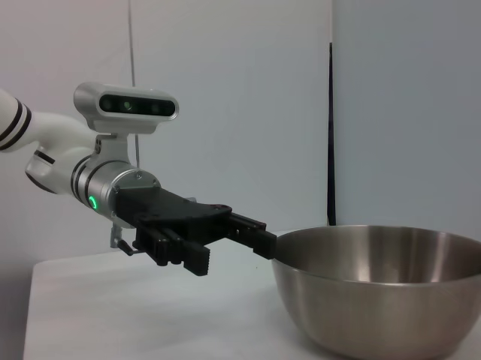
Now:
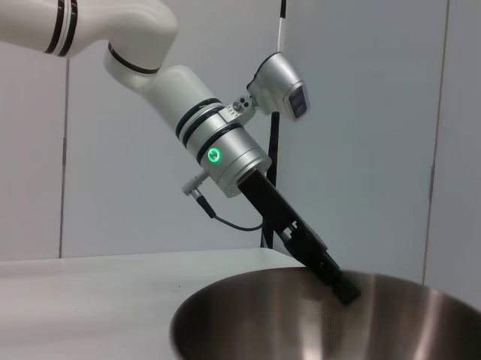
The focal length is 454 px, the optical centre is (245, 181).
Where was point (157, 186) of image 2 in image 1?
[222, 173]
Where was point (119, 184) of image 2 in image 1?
[188, 174]
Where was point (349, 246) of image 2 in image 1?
[419, 218]
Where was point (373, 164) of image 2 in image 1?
[440, 133]
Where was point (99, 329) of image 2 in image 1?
[191, 311]
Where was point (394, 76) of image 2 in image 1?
[456, 40]
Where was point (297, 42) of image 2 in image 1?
[349, 16]
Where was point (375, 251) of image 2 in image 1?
[448, 221]
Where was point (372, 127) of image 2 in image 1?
[436, 96]
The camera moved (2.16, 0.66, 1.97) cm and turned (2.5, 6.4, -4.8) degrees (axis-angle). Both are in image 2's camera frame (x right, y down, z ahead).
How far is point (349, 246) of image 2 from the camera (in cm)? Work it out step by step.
Match in image 1: (419, 218)
Lens distortion: small
Without the rotation = (419, 218) rotated by (-2.5, -6.4, 4.8) degrees = (359, 248)
Disparity in x = 359 − 349 = 10 px
Pixels from centre = 359 − 245 = 114 px
Depth = (focal length × move right − pixels from centre × move ahead) / disparity = (454 × 2.16 − 114 × 1.97) / 10 = (980.64 − 224.58) / 10 = 756.06 / 10 = 75.6 cm
